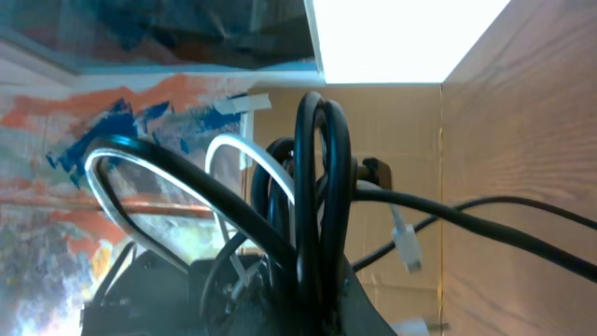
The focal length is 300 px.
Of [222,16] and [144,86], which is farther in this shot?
[144,86]

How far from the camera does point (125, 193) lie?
104.4 cm

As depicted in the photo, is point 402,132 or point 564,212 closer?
point 564,212

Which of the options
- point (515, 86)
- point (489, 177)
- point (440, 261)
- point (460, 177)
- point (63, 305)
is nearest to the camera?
point (515, 86)

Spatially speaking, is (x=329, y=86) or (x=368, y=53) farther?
(x=329, y=86)

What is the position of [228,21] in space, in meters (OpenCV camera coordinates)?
(-0.177, -0.378, 0.788)

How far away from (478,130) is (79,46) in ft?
4.015

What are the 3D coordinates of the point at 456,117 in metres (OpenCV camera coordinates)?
(0.416, -0.127, 0.777)

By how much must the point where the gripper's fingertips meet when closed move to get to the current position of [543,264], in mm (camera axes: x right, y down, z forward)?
(349, 103, 327)

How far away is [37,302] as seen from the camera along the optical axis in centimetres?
105.1

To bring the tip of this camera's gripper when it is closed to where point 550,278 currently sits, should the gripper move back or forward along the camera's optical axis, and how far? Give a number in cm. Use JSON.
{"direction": "forward", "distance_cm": 31.1}

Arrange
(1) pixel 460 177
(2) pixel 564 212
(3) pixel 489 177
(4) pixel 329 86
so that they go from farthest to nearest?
(4) pixel 329 86 → (1) pixel 460 177 → (3) pixel 489 177 → (2) pixel 564 212

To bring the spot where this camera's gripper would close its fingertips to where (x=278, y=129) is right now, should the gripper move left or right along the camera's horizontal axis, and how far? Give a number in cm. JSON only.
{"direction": "left", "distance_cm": 5.5}

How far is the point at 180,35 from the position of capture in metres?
0.889

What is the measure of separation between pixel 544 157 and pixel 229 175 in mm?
799

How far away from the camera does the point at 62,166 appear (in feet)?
3.582

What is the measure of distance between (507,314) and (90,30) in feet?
4.088

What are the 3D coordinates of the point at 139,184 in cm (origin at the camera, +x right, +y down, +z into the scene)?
(-53.8, 6.2, 103.8)

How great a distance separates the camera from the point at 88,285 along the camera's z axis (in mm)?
1028

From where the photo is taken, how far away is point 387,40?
2.319 ft

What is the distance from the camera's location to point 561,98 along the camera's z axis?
15.65 inches

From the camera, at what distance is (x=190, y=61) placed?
3.436 ft

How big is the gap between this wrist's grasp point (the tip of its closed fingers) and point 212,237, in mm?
937

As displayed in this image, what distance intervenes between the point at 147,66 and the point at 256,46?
0.459 metres

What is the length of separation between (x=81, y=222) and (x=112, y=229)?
12.5cm

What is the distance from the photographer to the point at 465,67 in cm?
73.0

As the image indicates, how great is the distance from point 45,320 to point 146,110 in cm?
80.9
